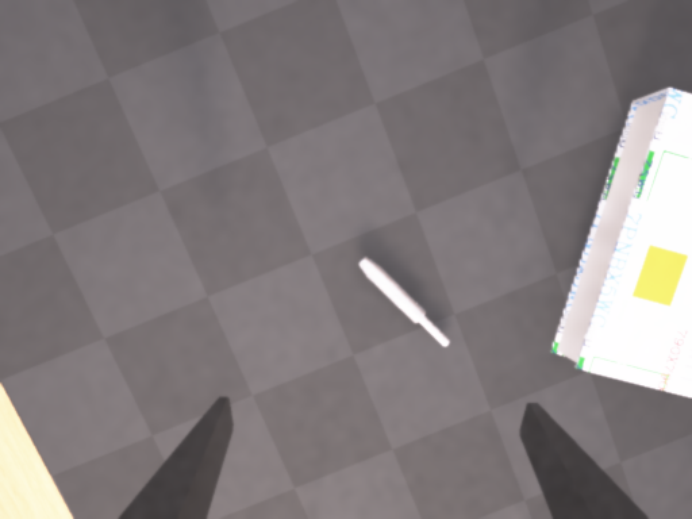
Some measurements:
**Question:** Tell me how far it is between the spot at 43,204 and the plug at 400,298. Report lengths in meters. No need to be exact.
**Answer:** 0.16m

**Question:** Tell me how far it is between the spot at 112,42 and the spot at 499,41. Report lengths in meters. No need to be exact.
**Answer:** 0.16m

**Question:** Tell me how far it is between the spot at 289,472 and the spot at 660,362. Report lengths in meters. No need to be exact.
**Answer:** 0.17m

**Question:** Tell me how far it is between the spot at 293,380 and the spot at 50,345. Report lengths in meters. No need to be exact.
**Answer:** 0.11m

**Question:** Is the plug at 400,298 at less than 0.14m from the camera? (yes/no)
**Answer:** no

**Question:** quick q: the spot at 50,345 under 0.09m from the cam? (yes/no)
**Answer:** no

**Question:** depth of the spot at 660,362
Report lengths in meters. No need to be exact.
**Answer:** 0.17m

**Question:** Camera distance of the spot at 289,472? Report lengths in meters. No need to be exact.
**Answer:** 0.19m

